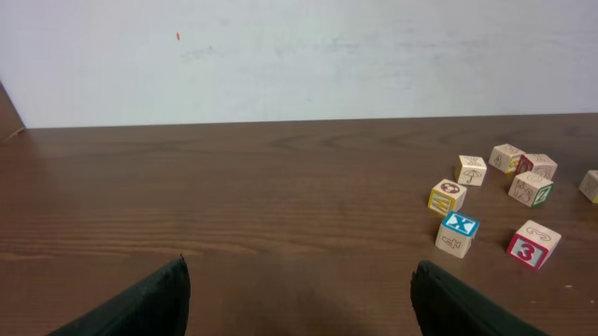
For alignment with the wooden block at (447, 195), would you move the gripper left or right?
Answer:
Right.
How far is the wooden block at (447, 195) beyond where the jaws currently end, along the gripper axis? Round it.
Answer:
23 centimeters.
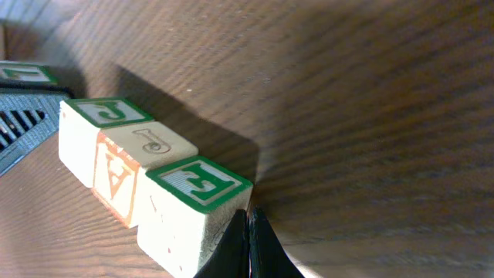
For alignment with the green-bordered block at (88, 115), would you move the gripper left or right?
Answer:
Left.
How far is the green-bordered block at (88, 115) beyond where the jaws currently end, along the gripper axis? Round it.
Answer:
3 centimeters.
